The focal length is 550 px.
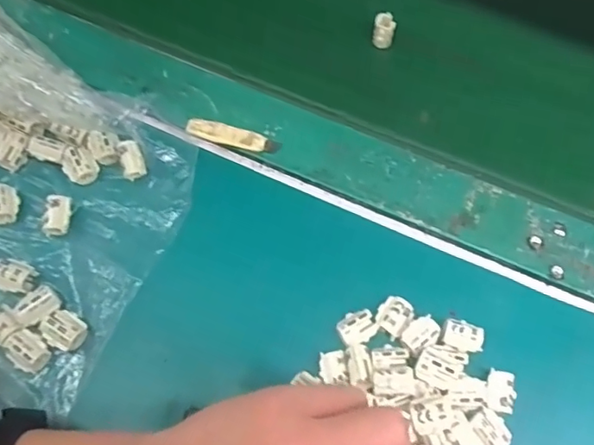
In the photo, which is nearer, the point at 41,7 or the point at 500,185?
the point at 500,185

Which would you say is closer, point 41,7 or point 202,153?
point 202,153

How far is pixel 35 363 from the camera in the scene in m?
0.307

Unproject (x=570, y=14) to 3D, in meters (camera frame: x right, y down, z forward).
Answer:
(0.218, -0.166, 0.428)

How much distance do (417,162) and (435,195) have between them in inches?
1.02

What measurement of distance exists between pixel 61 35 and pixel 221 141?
0.451ft

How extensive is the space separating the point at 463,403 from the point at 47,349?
23.0cm

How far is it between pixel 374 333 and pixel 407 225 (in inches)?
2.98

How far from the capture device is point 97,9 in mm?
410

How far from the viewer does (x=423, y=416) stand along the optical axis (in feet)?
0.935

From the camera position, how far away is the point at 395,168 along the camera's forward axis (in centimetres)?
36.3

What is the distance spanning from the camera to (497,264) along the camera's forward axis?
1.116ft

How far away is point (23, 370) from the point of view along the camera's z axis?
12.08 inches

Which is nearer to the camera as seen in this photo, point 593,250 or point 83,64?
point 593,250

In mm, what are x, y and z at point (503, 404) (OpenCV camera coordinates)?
(115, 101, 299)

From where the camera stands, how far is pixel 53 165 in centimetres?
35.0

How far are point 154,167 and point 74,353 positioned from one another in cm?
11.7

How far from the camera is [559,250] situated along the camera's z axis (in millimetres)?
342

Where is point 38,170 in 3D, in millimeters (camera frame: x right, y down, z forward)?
(-160, -32, 351)

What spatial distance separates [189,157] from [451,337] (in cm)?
18.9

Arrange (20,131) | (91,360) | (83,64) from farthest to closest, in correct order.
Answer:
1. (83,64)
2. (20,131)
3. (91,360)

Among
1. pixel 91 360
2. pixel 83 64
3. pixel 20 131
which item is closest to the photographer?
pixel 91 360

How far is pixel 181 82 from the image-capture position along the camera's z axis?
1.247 ft
